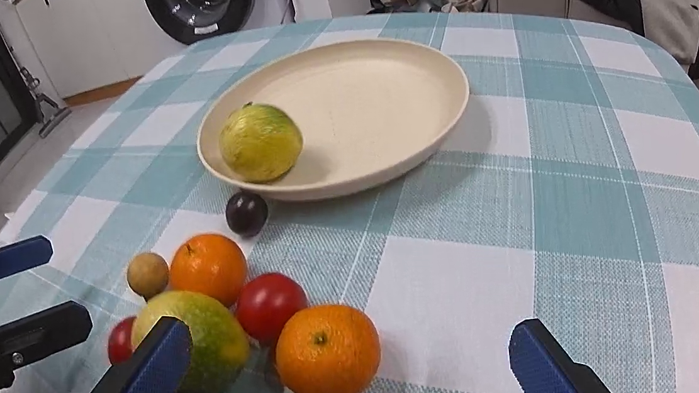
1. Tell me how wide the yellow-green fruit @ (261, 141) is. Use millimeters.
52 millimeters
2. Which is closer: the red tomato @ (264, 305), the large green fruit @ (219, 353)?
the large green fruit
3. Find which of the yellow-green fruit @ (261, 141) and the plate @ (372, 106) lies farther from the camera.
the plate
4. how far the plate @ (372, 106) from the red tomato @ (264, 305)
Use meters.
0.193 meters
